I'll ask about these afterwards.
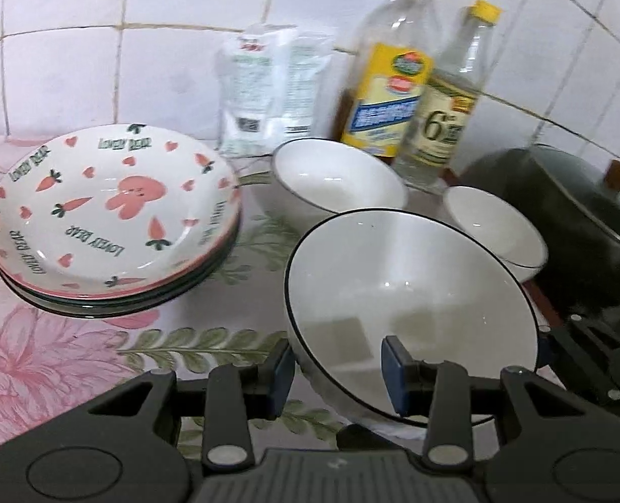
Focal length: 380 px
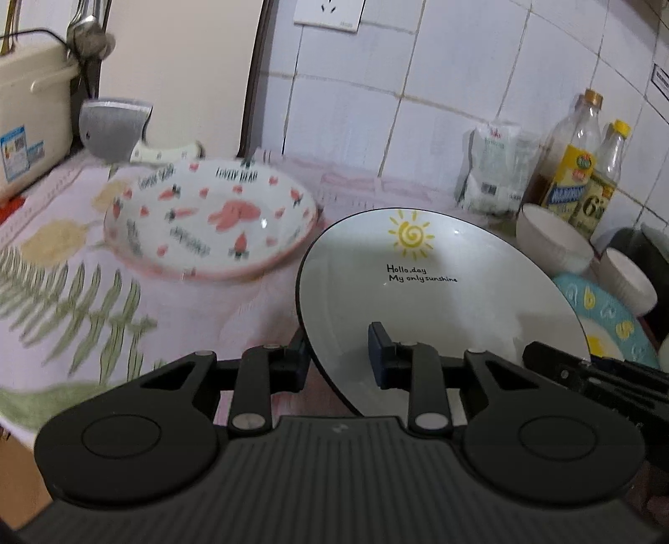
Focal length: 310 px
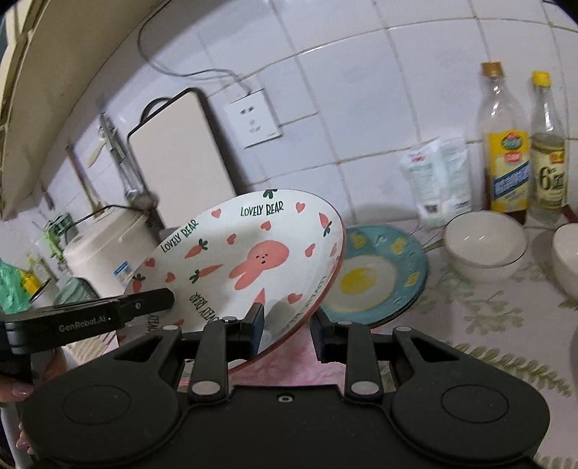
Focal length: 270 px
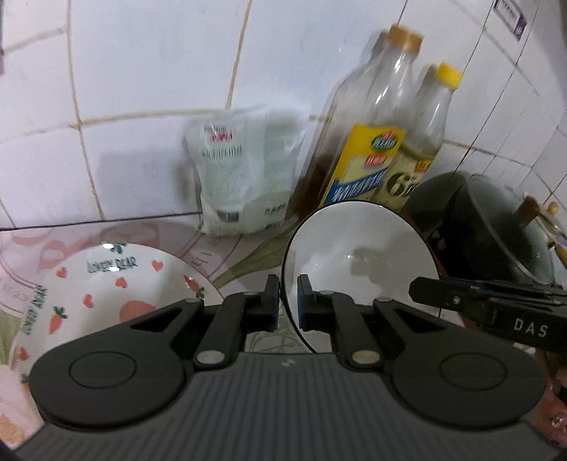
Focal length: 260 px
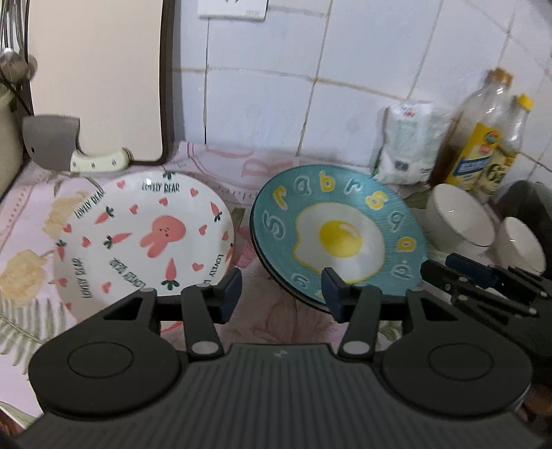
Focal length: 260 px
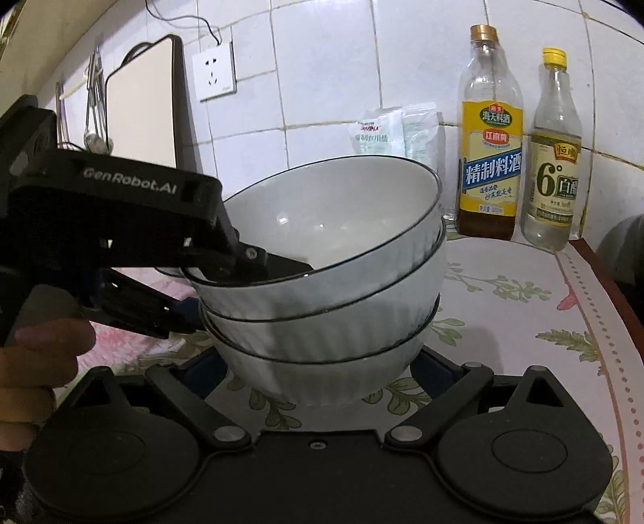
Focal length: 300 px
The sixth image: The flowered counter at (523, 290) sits nine inches from the camera.
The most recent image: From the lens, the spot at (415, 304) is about four inches away.
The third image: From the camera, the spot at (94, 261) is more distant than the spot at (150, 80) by three inches.
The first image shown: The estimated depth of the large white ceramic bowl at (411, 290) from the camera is eight inches.
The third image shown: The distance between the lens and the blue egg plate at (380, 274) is fourteen inches.
